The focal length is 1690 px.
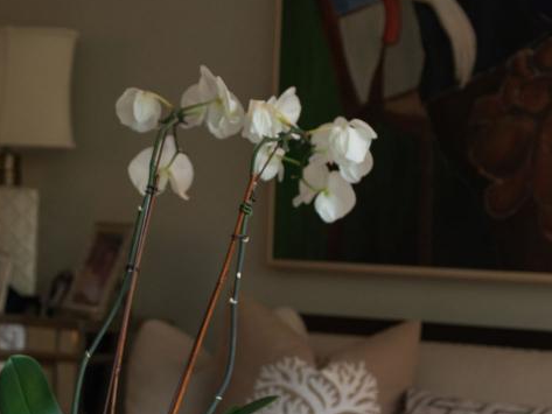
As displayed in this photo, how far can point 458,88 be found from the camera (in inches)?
158

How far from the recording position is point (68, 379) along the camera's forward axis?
14.1 ft

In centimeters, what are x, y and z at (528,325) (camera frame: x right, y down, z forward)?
(57, 27, 392)

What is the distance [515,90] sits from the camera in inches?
154

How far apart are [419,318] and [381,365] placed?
16.3 inches

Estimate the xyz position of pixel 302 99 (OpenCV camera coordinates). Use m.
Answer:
(0.07, -0.27, 4.30)

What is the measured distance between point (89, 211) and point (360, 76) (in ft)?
3.23

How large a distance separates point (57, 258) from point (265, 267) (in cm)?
74

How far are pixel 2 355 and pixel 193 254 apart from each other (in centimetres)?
57

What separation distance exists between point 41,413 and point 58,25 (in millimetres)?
2669

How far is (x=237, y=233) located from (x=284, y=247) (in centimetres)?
199

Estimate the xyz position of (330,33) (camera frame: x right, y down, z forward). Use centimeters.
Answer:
(13, -43, 421)

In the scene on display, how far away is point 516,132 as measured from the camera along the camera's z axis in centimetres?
391

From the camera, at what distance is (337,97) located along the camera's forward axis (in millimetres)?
4202

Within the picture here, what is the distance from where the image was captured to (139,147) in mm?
4629

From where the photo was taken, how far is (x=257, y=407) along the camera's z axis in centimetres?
239

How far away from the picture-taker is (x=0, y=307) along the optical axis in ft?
14.6

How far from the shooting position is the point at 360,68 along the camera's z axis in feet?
13.6
